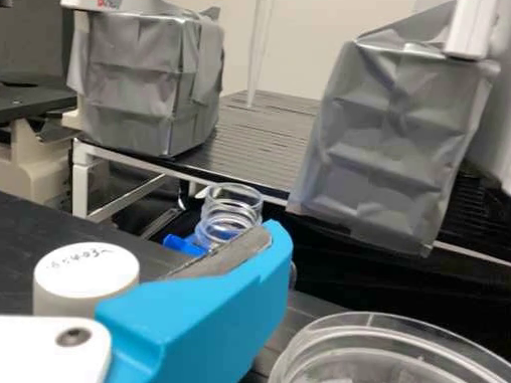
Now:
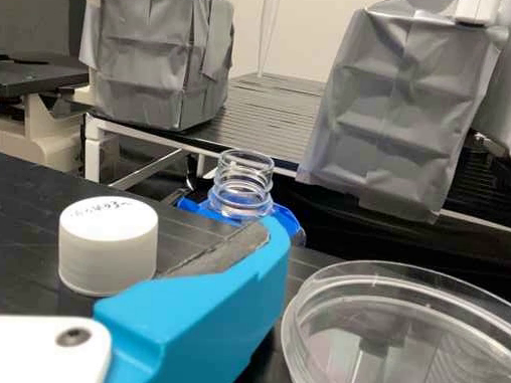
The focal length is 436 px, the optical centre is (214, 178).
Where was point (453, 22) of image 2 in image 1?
[443, 56]
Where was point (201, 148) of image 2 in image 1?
[192, 175]
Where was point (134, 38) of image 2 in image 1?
[122, 65]
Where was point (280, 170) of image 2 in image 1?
[270, 198]
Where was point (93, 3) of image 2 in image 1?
[81, 29]
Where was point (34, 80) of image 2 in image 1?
[21, 106]
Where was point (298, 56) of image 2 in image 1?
[290, 73]
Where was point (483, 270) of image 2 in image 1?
[478, 294]
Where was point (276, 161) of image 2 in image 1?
[266, 190]
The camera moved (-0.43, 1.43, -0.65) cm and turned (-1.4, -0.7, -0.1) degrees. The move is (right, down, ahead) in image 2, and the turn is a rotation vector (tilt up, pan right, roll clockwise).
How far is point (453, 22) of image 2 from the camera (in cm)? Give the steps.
Same point in image 1: (443, 56)
Lens distortion: too large to triangulate
Estimated depth ≈ 24.8 cm
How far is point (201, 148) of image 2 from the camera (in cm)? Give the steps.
Same point in image 1: (192, 175)
Lens distortion: small
With the camera's turn undone = (192, 175) rotated by (1.4, 0.7, 0.1) degrees = (197, 164)
Parallax in y = 164 − 148 = 16 px
Pixels from centre = 164 − 178 = -14 px
Depth = (focal length × move down − pixels from centre × move ahead) / parallax = (436 × 1.43 − (-14) × (-0.65)) / 16 = (623.48 − 9.1) / 16 = 614.38 / 16 = 38.4 cm
